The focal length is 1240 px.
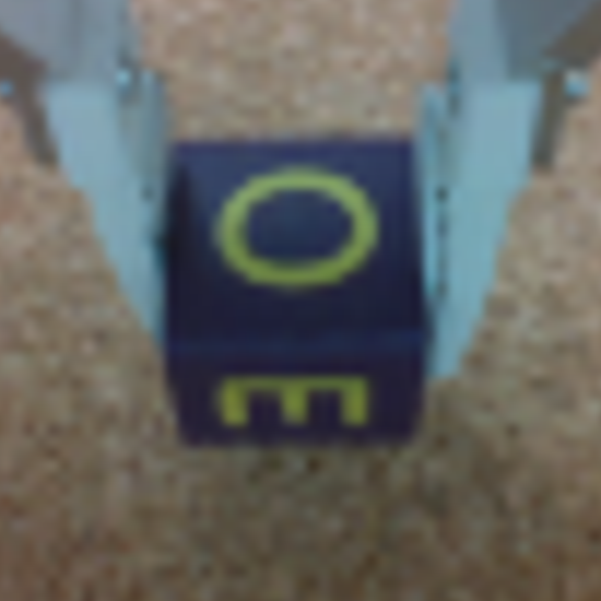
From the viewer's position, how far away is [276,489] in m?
0.216

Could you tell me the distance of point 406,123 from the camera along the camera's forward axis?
0.823 feet

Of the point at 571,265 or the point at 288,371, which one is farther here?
the point at 571,265

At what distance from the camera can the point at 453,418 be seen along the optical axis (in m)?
0.219

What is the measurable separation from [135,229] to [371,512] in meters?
0.071

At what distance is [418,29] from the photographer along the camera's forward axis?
0.263 m

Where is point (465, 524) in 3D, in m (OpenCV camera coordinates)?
(0.028, 0.038, 0.210)

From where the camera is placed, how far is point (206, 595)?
0.208 meters

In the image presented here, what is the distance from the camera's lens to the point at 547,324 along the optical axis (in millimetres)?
226

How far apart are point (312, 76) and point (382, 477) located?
0.090 m

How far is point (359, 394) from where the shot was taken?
0.612 ft

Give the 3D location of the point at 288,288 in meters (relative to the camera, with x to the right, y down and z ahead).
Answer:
(-0.002, -0.002, 0.177)

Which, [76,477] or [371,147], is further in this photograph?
[76,477]

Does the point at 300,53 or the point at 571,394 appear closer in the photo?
the point at 571,394

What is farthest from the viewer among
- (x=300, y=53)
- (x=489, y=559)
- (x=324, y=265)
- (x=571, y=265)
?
(x=300, y=53)

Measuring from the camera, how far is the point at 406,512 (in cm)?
21.2

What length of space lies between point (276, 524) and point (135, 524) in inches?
0.96

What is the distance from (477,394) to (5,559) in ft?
0.284

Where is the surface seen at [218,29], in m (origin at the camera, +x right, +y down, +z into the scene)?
(-0.018, -0.058, 0.267)

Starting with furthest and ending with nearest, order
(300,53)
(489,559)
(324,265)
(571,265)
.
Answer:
1. (300,53)
2. (571,265)
3. (489,559)
4. (324,265)

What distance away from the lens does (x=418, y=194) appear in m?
0.183

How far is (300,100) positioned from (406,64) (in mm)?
24

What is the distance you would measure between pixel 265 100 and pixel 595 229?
73 mm
